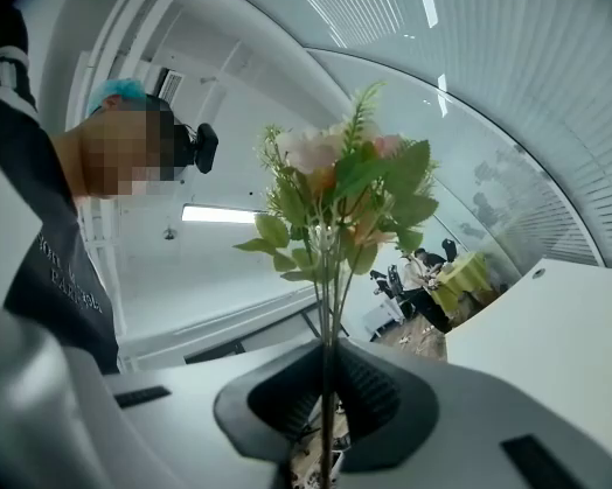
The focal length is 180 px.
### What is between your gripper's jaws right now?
The stems of a bunch of flowers with green leaves are between the jaws.

### What's the range from the camera to the blooms near column 340, row 187? Tell me briefly.
Around 0.11 m.

### between point column 209, row 237 and point column 375, row 329 which is further from camera
Answer in a sentence.
Point column 375, row 329 sits farther back.

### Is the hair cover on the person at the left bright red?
No, the hair cover is blue-green, not bright red.

### Depth ordering question: point column 249, row 226 in front of point column 294, row 112 relative to the camera? Write 1 for yes and 0 for no.
0

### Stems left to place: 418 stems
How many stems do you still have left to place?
418 stems.

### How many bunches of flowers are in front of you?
Just one.

